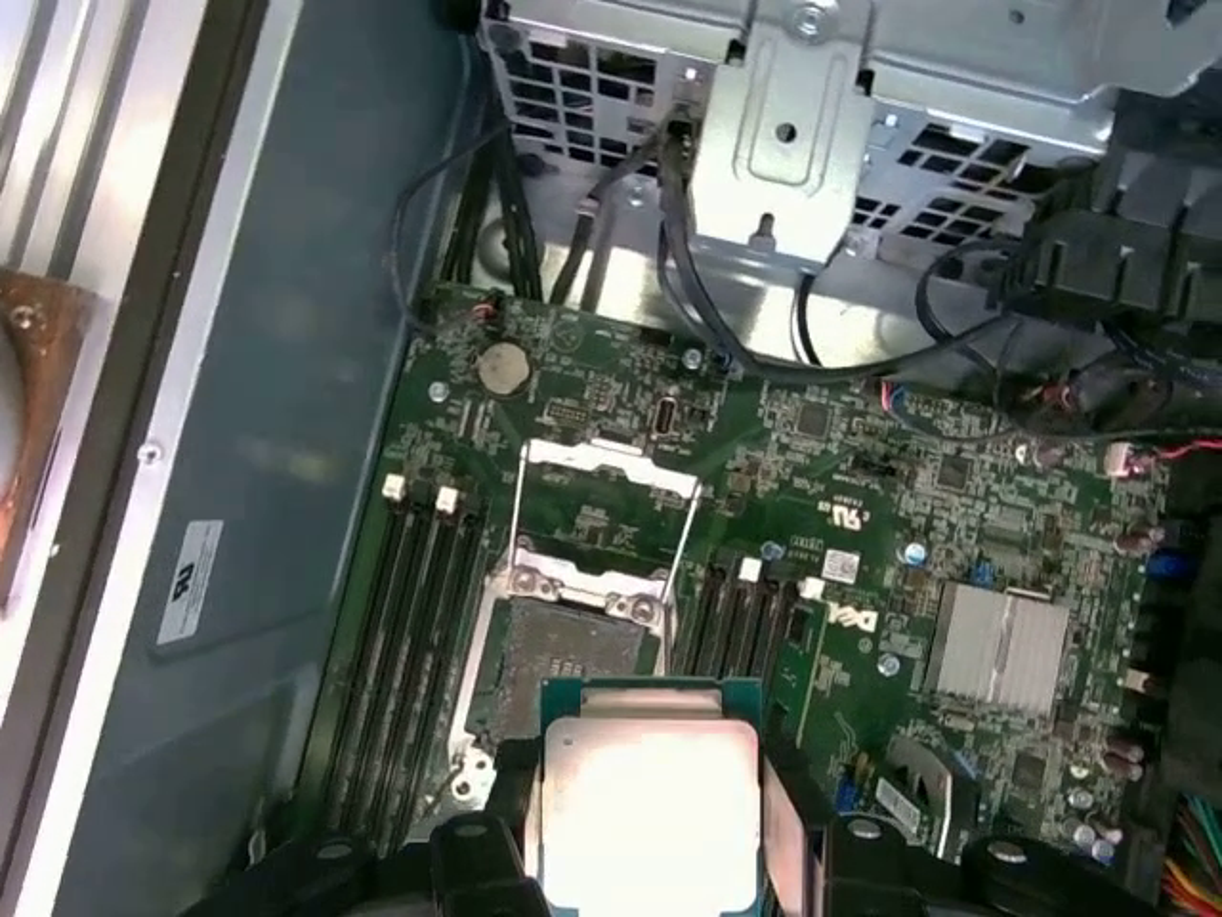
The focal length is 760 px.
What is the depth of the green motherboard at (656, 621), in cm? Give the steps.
Real span ≈ 30.1 cm
Edge pixels: (353, 550), (1111, 728)
Apparent span = sqrt((1111 - 353)^2 + (728 - 550)^2) = 779 px
Depth = focal length * real span / apparent span = 760 * 30.1 / 779 = 29.4 cm
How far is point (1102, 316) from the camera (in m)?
0.237
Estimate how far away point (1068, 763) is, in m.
0.288
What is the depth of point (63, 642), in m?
0.144
